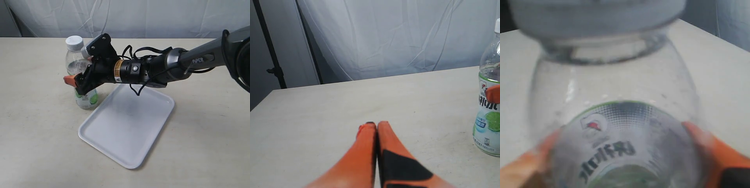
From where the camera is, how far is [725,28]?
0.545 meters

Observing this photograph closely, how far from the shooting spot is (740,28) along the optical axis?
498 millimetres

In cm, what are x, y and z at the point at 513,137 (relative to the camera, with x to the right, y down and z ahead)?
(-16.3, 7.6, 28.7)

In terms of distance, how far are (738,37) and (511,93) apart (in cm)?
55.1

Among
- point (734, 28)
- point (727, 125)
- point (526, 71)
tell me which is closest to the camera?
point (727, 125)

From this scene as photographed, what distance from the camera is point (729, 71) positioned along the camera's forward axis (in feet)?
1.254

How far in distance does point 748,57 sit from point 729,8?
0.172 metres

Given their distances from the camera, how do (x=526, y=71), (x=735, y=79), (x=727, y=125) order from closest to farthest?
(x=727, y=125) → (x=735, y=79) → (x=526, y=71)

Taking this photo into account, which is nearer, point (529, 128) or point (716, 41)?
point (529, 128)

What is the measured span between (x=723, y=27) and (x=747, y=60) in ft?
0.610

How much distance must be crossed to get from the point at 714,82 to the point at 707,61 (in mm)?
71

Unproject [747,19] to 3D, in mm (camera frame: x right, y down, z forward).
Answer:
(299, -161, 472)

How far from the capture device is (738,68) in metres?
0.386

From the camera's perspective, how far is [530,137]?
284 mm

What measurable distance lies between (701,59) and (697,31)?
14.7 cm

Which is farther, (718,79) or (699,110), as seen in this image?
(718,79)

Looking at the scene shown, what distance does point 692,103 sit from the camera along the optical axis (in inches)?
12.34

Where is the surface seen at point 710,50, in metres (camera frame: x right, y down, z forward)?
(0.200, -0.083, 0.449)

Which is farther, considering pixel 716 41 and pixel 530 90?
pixel 716 41

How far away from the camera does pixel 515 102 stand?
0.350 metres

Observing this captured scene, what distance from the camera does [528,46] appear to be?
52.6cm

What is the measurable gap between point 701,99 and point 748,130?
0.080 metres

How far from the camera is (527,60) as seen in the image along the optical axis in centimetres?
46.7
